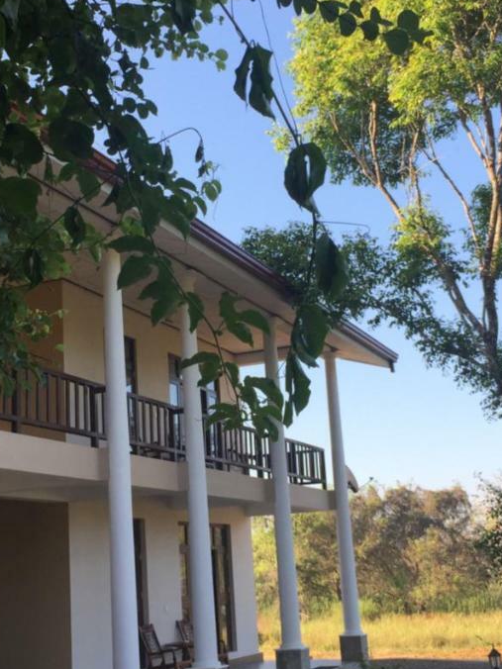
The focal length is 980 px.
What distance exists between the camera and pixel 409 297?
16.0 m

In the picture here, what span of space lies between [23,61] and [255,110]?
4.31 feet

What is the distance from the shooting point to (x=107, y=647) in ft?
50.5

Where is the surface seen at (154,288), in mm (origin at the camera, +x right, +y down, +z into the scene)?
(-249, -120, 2519)

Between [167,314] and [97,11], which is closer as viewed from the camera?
[167,314]

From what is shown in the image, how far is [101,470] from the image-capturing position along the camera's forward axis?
12186 millimetres

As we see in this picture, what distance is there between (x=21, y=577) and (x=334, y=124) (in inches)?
349

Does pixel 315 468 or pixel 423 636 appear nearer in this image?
pixel 315 468

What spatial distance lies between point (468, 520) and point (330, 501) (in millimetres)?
25430

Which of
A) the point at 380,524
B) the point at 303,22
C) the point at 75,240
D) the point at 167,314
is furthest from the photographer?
the point at 380,524

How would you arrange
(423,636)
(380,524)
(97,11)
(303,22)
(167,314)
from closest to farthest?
(167,314), (97,11), (303,22), (423,636), (380,524)

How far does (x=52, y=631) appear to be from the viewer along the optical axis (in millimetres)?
14447

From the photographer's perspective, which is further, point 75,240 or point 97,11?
point 97,11

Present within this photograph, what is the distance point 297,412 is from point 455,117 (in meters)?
14.2

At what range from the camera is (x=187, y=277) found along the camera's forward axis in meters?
13.5

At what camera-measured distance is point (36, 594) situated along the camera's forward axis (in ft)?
48.1

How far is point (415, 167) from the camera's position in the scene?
1617 cm

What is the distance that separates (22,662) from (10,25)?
1341 cm

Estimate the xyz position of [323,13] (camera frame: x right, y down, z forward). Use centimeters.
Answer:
(21, -94, 286)

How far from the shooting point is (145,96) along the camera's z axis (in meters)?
3.77

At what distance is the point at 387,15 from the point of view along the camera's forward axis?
47.4 ft

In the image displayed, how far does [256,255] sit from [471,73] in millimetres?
5418

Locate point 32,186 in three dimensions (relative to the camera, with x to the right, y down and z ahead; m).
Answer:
(-0.50, -0.34, 2.22)
